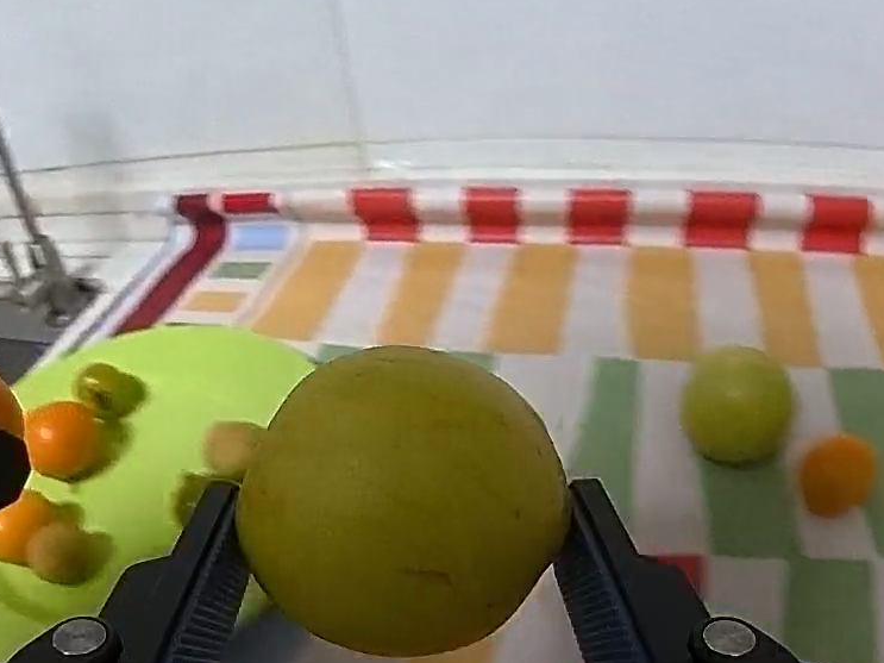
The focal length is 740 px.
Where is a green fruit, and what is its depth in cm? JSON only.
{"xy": [401, 501], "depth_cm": 9.2}
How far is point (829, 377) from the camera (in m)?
0.312
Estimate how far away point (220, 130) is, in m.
0.496
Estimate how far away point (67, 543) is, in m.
0.267
